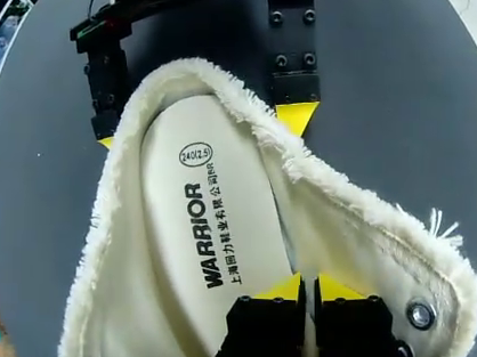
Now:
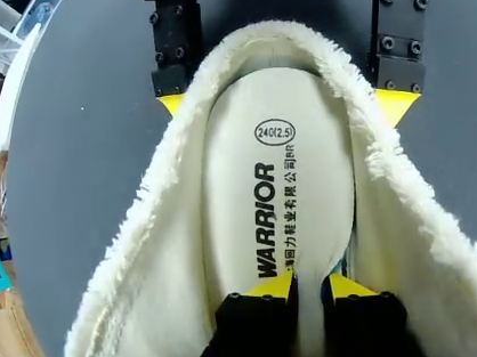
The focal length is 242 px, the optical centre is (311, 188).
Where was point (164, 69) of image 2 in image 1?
[101, 114]
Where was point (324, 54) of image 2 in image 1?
[221, 85]
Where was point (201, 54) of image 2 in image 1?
[126, 97]
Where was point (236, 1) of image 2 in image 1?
[159, 37]
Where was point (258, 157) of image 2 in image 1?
[185, 179]
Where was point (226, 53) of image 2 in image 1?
[144, 93]
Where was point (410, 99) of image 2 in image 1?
[310, 108]
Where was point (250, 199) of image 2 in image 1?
[185, 216]
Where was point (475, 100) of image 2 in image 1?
[391, 95]
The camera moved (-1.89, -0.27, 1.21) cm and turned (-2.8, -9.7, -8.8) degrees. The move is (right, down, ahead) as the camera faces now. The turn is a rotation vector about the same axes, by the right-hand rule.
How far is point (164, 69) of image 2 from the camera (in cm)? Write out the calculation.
Same point in image 1: (101, 114)
Lens distortion: too large to triangulate
Depth by eye ~ 8.6 cm
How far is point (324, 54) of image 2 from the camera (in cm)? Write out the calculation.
Same point in image 1: (221, 85)
Lens distortion: too large to triangulate
Depth by eye ~ 7.9 cm
